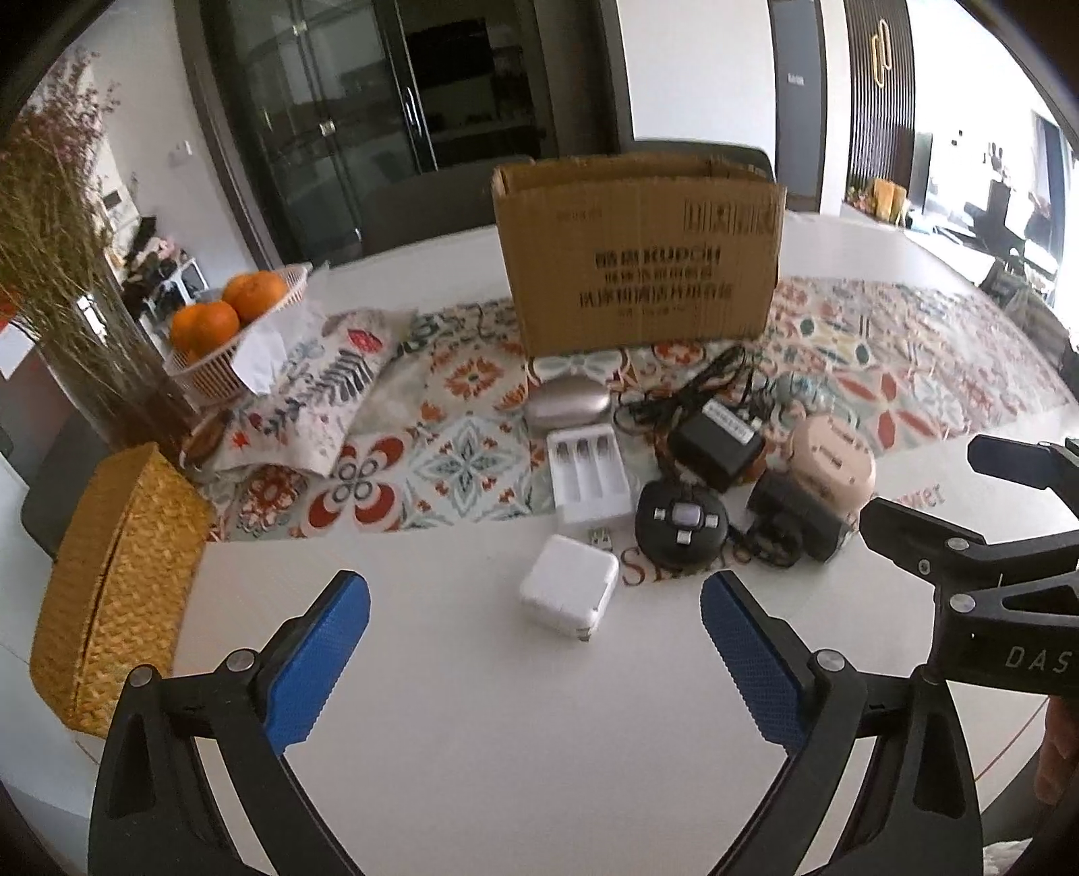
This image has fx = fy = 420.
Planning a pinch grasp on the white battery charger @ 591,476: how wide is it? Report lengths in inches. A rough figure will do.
Roughly 2 inches.
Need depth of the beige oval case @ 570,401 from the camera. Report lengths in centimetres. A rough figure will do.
About 29 centimetres from the camera.
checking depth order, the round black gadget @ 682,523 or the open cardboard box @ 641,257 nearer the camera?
The round black gadget is closer.
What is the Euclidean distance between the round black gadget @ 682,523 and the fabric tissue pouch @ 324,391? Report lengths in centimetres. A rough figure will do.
~28 centimetres
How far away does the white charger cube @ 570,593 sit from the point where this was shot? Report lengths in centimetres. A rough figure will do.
The camera is 20 centimetres from the white charger cube @ 570,593.
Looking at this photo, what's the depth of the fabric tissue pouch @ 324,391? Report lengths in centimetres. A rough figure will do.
Roughly 31 centimetres.
